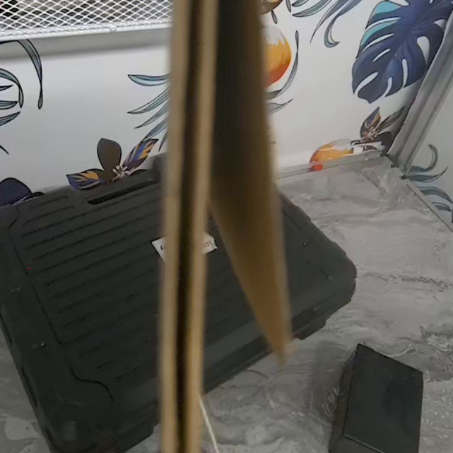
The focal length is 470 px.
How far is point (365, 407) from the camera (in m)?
0.463
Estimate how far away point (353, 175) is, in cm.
78.7
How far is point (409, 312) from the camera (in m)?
0.602
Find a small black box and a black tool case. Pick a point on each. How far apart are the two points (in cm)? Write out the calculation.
Small black box: pixel (376, 424), depth ≈ 45.2 cm
Black tool case: pixel (70, 265), depth ≈ 48.9 cm
Gap across the image ≈ 33.1 cm
Depth gap = 48.9 - 45.2 = 3.7 cm
Total distance = √(gap across the image² + depth gap²) = √(33.1² + 3.7²) = 33.3 cm
